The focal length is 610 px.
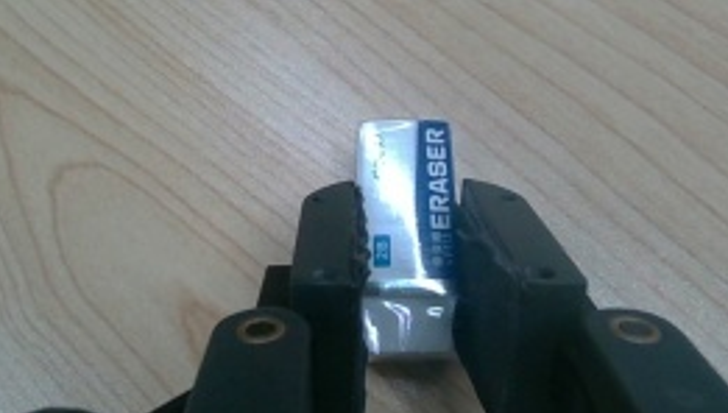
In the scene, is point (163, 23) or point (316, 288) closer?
point (316, 288)

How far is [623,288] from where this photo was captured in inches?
4.37

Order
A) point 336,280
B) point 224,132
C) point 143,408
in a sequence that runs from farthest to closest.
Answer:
point 224,132, point 143,408, point 336,280

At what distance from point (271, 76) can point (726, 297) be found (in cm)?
9.9

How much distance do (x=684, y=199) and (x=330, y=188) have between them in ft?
0.23

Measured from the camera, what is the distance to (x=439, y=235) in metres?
0.09

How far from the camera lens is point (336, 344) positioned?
0.07m

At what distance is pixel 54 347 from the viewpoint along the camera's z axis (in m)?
0.11

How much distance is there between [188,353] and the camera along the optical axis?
11.0 cm

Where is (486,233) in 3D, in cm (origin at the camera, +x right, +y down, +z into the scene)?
(1.6, 0.4, 8.1)

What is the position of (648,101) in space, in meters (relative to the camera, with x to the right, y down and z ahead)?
(0.059, -0.022, 0.126)

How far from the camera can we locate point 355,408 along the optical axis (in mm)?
75

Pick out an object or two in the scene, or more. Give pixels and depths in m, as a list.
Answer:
- small white eraser [408,191]: 0.091 m

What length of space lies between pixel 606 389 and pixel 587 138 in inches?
2.87

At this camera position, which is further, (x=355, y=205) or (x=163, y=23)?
(x=163, y=23)

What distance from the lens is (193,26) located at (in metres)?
0.14

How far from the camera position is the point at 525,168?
0.398ft

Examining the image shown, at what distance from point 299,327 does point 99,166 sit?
3.11 inches
